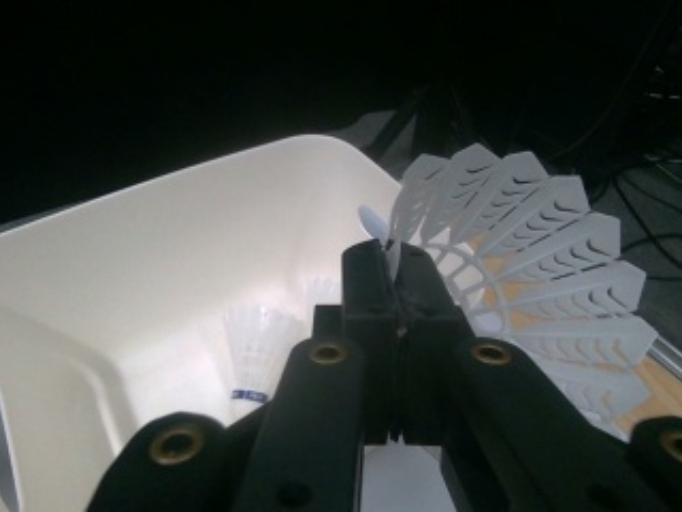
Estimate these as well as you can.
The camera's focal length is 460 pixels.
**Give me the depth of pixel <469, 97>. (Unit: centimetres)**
142.7 cm

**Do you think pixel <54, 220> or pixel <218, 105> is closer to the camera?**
pixel <54, 220>

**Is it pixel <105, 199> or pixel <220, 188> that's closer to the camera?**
pixel <105, 199>

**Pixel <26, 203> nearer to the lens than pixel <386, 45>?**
yes

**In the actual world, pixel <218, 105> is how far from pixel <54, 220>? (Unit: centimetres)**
108.0 cm

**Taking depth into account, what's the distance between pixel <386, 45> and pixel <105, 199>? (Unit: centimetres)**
129.3 cm

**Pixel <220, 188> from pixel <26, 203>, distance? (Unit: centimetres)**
110.6 cm

